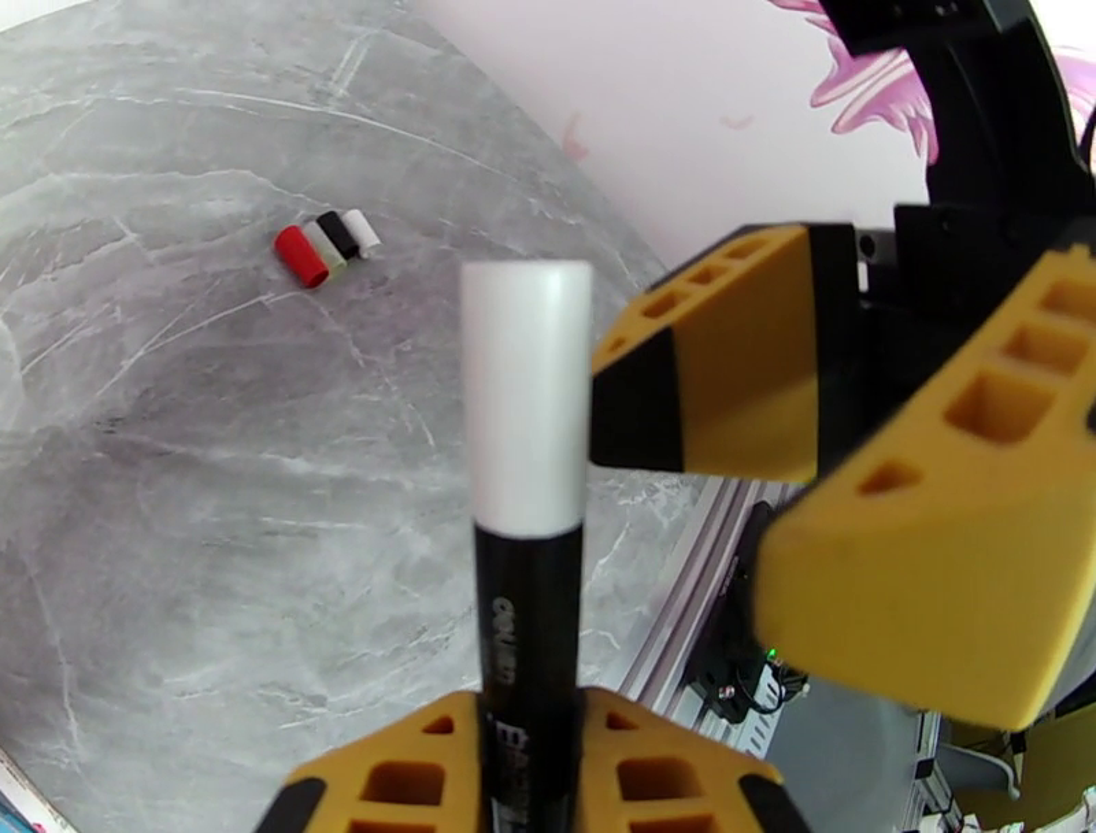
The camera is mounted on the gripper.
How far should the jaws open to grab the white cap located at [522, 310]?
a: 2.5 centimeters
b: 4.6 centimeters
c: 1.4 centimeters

c

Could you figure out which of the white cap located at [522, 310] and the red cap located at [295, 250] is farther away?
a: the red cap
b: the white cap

a

